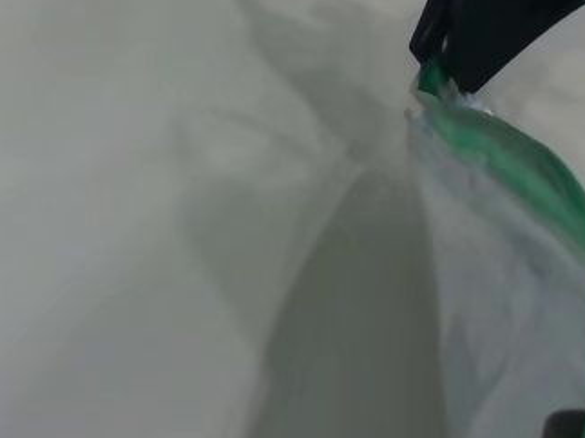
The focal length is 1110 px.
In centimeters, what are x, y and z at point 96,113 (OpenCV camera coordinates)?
(-6.8, -3.7, 38.5)

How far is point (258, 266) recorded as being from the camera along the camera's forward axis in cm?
35.1

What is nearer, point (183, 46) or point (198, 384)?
point (198, 384)

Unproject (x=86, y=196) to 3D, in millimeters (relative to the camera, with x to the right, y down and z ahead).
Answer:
(-66, -7, 353)

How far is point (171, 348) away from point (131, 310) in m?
0.017

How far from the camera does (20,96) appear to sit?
380 millimetres

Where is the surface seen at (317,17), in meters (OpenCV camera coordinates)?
(0.010, -0.084, 0.464)

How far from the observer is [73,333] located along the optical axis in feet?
1.014

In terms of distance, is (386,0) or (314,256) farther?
(386,0)

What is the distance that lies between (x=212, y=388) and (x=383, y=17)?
8.77 inches

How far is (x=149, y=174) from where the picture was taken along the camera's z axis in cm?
37.0

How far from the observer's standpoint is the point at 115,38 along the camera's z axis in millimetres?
420

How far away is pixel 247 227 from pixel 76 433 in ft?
0.342

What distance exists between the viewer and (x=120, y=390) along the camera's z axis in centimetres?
29.9

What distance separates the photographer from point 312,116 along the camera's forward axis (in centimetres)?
41.7

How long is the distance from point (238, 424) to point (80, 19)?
191 millimetres

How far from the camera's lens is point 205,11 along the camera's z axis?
0.448m

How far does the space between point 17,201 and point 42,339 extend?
0.185ft

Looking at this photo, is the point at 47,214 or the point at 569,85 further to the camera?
the point at 569,85

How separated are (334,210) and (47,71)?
114 mm

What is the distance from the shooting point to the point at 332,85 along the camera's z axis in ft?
1.419
